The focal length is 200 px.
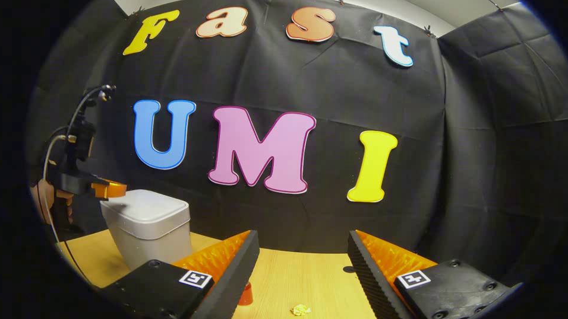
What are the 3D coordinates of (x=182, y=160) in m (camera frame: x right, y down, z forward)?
(-0.385, 0.008, 0.644)

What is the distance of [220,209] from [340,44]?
88.3 cm

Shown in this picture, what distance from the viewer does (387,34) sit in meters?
0.61

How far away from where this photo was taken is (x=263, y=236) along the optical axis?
704 millimetres

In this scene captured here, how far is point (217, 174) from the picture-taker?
2.140ft

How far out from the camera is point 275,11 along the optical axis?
1.970 feet

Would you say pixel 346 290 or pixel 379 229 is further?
pixel 379 229

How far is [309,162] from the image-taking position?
0.65 metres

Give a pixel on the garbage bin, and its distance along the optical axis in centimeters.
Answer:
(150, 229), 28.3 centimeters

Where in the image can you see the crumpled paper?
[301,310]

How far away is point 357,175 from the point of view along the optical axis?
0.66m

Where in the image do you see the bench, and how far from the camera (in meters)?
(297, 276), 0.524 meters

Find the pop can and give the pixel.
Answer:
(245, 294)

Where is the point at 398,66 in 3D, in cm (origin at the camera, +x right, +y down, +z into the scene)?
(48.8, -45.4, 61.7)

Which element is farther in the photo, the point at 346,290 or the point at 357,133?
the point at 357,133

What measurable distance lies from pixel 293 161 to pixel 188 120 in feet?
1.37

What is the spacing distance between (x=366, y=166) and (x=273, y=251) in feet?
1.75

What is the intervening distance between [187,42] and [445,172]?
1.34m

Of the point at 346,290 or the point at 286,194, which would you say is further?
the point at 286,194

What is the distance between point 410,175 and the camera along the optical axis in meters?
0.67

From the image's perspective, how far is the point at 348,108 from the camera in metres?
0.63
